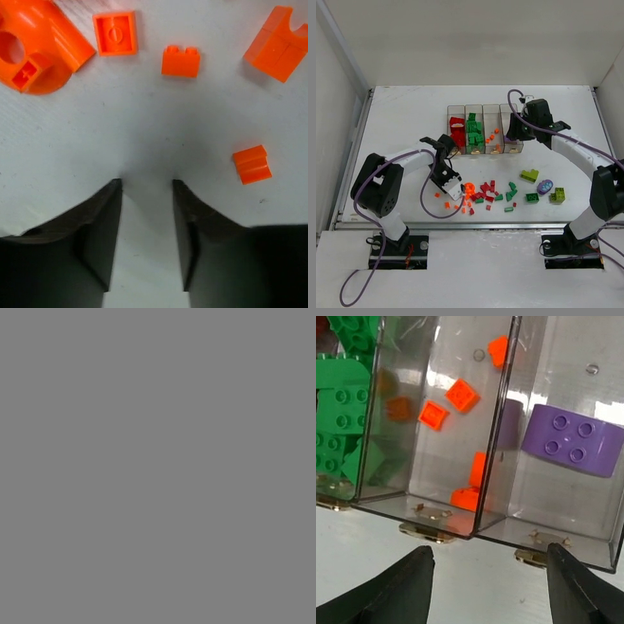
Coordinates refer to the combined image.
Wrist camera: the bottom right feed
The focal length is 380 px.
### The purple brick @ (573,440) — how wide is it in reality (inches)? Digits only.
1.3

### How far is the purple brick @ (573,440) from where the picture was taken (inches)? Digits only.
9.0

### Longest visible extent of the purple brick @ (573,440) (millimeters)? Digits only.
60

